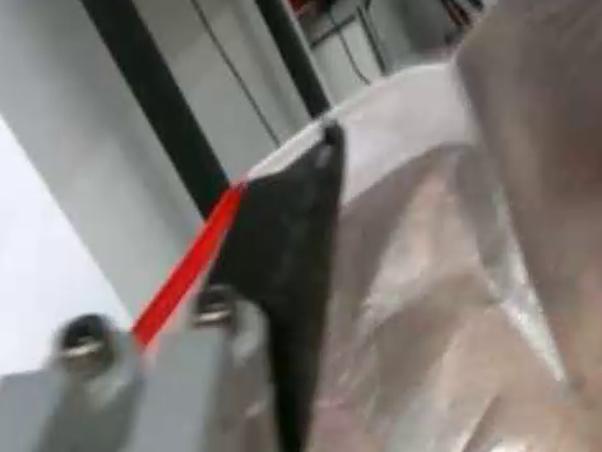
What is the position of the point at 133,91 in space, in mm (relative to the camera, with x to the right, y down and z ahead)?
(-216, -136, 877)

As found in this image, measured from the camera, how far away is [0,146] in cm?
79.3

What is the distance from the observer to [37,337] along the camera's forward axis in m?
0.899

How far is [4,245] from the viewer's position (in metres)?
0.850

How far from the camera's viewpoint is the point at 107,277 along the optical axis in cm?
85.2

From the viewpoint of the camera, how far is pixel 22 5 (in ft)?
2.749

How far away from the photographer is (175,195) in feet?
3.277

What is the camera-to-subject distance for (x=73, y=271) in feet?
2.778

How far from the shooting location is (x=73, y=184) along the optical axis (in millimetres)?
841

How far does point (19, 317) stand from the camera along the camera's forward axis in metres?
0.892
